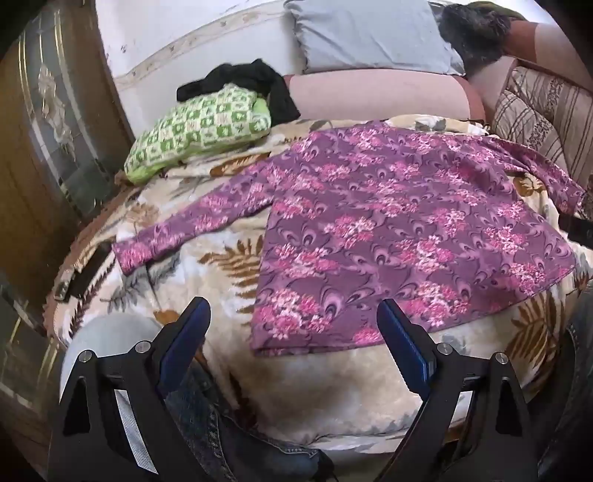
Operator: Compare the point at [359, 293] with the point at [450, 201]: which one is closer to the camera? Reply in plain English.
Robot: The point at [359, 293] is closest.
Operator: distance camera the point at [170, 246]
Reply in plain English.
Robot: It's 30.0 cm away.
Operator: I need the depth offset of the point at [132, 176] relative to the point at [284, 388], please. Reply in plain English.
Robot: The point at [132, 176] is 39.8 cm farther back.
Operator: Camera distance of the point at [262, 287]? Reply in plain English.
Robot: Roughly 22.7 cm.
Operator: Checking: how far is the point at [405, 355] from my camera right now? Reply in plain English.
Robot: Close to 7.6 cm.
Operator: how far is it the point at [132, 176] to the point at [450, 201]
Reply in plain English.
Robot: Just about 82.6 cm.
